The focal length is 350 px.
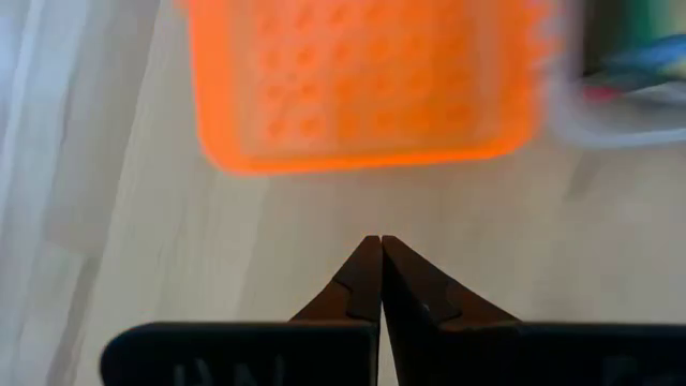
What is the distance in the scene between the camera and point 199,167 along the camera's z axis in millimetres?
203

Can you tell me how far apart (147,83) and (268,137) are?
3.41 inches

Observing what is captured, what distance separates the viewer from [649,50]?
13.9 centimetres

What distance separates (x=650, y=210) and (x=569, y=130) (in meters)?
0.051

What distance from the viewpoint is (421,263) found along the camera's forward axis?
0.085 meters

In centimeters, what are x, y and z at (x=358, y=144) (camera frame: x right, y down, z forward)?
(0.7, -2.7, 18.0)

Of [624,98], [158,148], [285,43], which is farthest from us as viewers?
[158,148]

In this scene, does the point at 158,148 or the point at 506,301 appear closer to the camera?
the point at 506,301

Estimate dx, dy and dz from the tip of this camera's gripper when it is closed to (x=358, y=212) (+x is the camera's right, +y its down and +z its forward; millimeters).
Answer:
(-3, -11, 75)

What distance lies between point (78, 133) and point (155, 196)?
6.9cm

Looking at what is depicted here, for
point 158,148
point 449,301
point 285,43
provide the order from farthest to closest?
point 158,148, point 285,43, point 449,301

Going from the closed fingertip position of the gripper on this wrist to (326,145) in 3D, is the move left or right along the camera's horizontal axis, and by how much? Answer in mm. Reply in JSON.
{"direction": "left", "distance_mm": 20}

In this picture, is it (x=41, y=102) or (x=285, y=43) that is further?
(x=41, y=102)

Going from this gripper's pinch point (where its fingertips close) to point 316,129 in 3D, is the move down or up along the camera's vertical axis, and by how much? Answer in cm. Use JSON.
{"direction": "up", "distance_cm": 5.5}

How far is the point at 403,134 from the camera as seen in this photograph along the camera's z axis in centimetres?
17.5

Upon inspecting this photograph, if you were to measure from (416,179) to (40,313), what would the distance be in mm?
262

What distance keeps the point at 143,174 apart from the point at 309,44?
0.127 m

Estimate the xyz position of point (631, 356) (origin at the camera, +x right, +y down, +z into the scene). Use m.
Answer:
(0.029, 0.016, 0.035)

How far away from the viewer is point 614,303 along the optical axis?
161 millimetres

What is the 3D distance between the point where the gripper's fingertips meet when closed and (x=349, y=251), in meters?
0.078

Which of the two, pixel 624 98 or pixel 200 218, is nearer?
pixel 624 98

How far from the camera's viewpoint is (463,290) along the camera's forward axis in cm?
7.0

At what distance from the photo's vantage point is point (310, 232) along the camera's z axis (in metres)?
0.191

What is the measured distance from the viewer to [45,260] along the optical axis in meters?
0.228

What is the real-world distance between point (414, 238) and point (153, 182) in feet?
0.517

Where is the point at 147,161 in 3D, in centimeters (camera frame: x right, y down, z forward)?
(-12.1, -2.2, 21.0)

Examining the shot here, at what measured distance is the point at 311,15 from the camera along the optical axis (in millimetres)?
180
